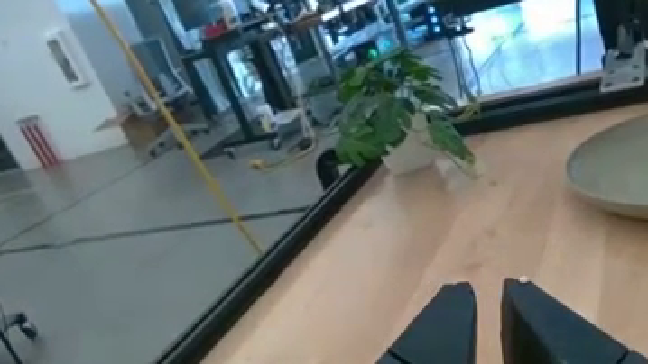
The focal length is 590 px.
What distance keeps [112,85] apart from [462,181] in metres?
5.381

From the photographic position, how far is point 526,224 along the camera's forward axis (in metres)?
0.467

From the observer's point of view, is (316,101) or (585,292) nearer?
(585,292)

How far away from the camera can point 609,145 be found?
508mm

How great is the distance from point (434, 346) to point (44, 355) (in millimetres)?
2942

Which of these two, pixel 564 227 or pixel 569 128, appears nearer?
pixel 564 227

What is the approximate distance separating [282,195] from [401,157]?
108.28 inches

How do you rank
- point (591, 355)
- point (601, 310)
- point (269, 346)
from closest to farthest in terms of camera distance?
point (591, 355) < point (601, 310) < point (269, 346)

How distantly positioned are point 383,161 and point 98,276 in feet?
9.751

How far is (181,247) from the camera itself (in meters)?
3.255

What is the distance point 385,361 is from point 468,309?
0.022 metres

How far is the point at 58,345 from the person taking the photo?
8.969 ft

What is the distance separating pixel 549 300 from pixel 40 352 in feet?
9.849

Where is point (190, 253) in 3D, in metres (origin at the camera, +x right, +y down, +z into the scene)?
(-0.660, 0.365, 3.125)

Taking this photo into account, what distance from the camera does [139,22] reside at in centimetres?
508.2

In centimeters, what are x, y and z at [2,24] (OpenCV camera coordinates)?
(-259.1, -129.4, 533.0)

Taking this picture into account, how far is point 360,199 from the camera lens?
2.210ft

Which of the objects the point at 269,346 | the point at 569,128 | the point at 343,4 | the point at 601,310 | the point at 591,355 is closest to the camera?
the point at 591,355

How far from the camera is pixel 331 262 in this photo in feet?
1.822

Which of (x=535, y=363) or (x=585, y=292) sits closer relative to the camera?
(x=535, y=363)

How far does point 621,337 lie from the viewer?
0.308m

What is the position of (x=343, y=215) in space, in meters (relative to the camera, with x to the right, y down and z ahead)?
(0.024, 0.037, 0.648)

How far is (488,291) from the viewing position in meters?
0.405
